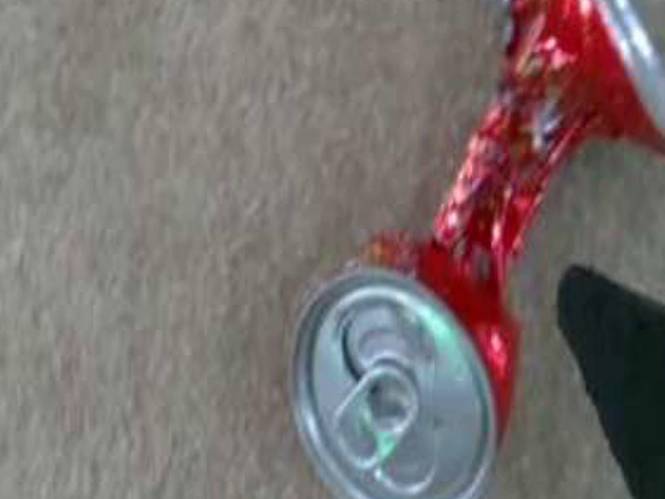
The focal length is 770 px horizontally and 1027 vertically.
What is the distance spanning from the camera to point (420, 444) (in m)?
0.195

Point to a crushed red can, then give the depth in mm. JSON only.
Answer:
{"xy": [485, 292], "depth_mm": 190}

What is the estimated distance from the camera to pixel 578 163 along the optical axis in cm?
21.9

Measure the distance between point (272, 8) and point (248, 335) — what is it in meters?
0.074

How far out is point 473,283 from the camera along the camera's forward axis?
0.626 feet

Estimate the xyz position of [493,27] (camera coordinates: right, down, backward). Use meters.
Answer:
(0.042, -0.046, -0.224)

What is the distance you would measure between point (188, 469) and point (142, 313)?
0.038 m

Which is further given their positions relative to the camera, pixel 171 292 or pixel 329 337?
pixel 171 292

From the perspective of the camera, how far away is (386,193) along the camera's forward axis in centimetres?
22.3

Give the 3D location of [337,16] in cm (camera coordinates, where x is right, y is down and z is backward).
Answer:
(0.0, -5.1, -22.8)

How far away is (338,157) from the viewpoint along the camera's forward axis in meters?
0.225

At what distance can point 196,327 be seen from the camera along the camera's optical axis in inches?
8.82

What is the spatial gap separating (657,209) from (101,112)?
157 mm

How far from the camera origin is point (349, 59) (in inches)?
8.94

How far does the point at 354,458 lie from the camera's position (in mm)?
202

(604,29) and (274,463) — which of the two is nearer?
(604,29)

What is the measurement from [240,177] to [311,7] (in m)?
0.043
